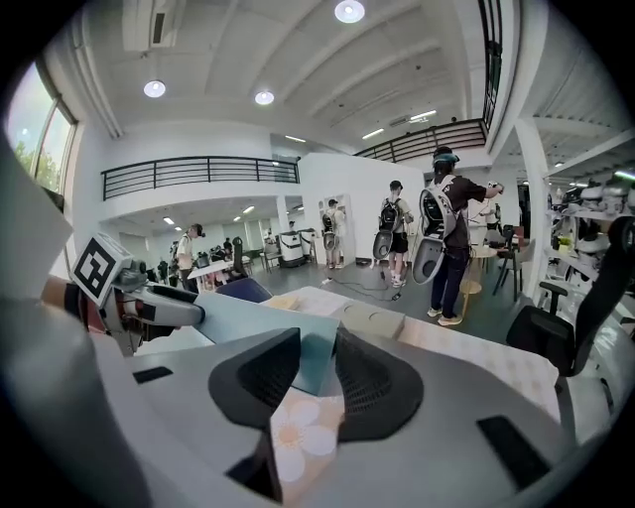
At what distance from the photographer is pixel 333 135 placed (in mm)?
6080

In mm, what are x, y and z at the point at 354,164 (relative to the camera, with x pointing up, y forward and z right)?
(2335, 3425, 906)

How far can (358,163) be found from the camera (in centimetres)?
335.3

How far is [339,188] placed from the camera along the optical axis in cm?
391.8

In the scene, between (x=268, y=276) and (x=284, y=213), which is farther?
(x=284, y=213)

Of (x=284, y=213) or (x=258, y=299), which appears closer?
(x=258, y=299)

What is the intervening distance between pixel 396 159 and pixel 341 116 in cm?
364.1

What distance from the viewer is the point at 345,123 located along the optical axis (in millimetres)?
5673

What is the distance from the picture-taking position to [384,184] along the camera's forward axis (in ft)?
10.135

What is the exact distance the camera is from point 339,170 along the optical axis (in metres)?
3.762

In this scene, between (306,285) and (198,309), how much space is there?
2.832m

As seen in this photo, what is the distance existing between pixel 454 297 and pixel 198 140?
6.139m

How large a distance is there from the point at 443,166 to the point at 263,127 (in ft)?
18.432

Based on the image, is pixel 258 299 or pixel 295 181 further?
pixel 295 181

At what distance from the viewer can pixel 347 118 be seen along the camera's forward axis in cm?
529.6

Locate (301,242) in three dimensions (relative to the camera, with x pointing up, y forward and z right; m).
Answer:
(0.404, 4.584, -0.556)

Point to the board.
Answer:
[259,322]

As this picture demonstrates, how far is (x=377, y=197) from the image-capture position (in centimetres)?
329.9
